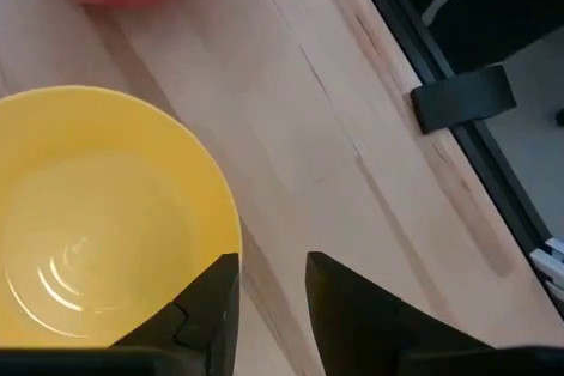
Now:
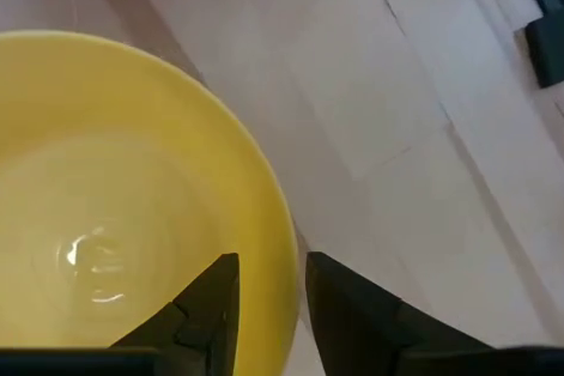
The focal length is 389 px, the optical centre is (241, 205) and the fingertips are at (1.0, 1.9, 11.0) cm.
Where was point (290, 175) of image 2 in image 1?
[245, 192]
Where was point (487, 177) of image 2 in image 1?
[387, 197]
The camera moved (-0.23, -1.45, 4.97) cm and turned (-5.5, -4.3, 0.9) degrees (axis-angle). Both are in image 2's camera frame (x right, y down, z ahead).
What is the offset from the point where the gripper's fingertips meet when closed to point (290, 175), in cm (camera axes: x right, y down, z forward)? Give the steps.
Same point in image 1: (245, 192)
Lens distortion: small
Corrected for the turn = (245, 192) rotated by (5.5, 4.3, -0.9) degrees = (274, 154)
Shift in y = 154 − 175 = -21 px
Pixels from centre = 154 − 205 = -51 px
Depth = (focal length × move down − pixels from centre × move ahead) / shift = (389 × (-1.45) − (-51) × 4.97) / (-21) = (-564.05 − (-253.47)) / (-21) = -310.58 / (-21) = 14.8 cm
Right of the camera = (x − centre x) × depth / focal length = (290 − 241) × 14.8 / 389 = 1.9 cm
Down from the camera = (y − centre y) × depth / focal length = (175 − 205) × 14.8 / 389 = -1.1 cm
From the fingertips = (right, down, depth) − fingertips = (1.9, -1.1, 14.8) − (1.0, 1.9, 11.0) = (0.9, -3.0, 3.8) cm
Between the fingers? no
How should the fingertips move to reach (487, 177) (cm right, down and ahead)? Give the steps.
Same point in image 1: (387, 197)
Lens distortion: small
Corrected for the turn = (387, 197) rotated by (5.5, 4.3, -0.9) degrees = (422, 156)
Shift in x = 422 − 487 = -65 px
Pixels from centre = 422 − 241 = 181 px
Depth = (focal length × move right − pixels from centre × move ahead) / shift = (389 × (-0.23) − 181 × 4.97) / (-65) = (-89.47 − 899.57) / (-65) = -989.04 / (-65) = 15.2 cm
Right of the camera ≈ 9.8 cm
Down from the camera ≈ -1.1 cm
From the fingertips = (right, down, depth) − fingertips = (9.8, -1.1, 15.2) − (1.0, 1.9, 11.0) = (8.8, -3.0, 4.2) cm
Between the fingers? no
